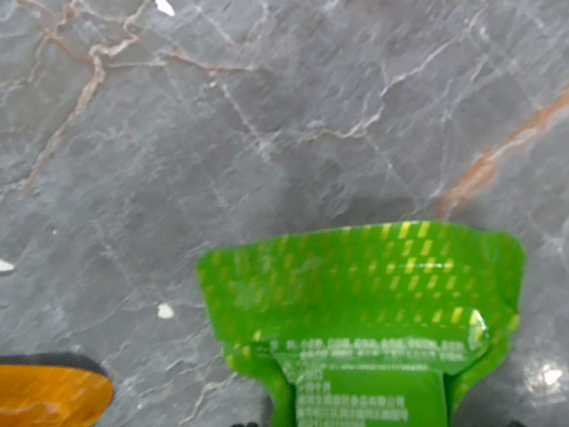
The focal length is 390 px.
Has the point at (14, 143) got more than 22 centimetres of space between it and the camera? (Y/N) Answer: N
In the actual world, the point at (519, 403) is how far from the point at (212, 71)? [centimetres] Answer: Straight line: 11.5 centimetres.
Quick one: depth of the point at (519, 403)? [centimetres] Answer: Approximately 8.7 centimetres.
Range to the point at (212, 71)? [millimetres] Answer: 115 millimetres from the camera.
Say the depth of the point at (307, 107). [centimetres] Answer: The camera is 10.6 centimetres from the point at (307, 107).
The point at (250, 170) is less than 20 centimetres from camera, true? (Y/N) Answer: Y
